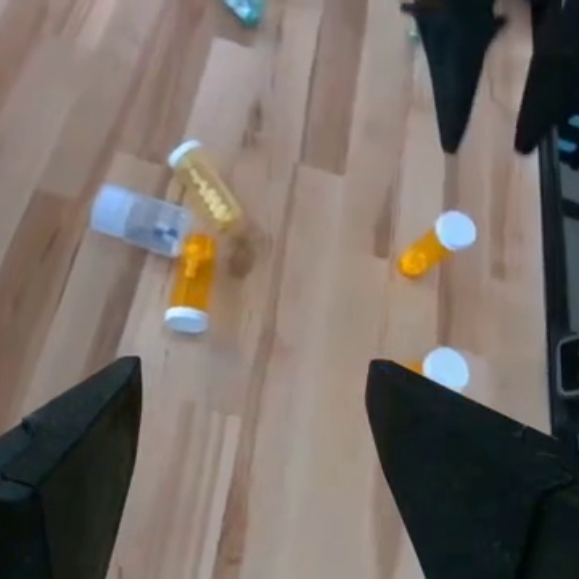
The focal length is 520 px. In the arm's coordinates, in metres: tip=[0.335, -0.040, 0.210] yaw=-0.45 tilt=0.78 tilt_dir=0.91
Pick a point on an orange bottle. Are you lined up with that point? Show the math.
Orange bottle: pixel (192, 282)
Where the gripper would land if lowered vertically: (156, 472)
Gap right in the picture ≈ 0.016 m
Gap up in the picture ≈ 0.119 m
Picture right, in the arm's axes = (cos(yaw), sin(yaw)) = (cos(-0.45), sin(-0.45)) = (0.900, -0.435)
Picture up, in the arm's axes = (-sin(yaw), cos(yaw)) = (0.435, 0.900)
Move = gap right × picture right + gap up × picture up = 0.016 × (0.900, -0.435) + 0.119 × (0.435, 0.900) = (0.066, 0.100) m
New position = tip + move = (0.335, -0.040) + (0.066, 0.100) = (0.401, 0.060) m
Length of the move = √(0.066² + 0.100²) = 0.120 m
Lined up (within 0.02 m)? 0.120 ≥ 0.02, so no
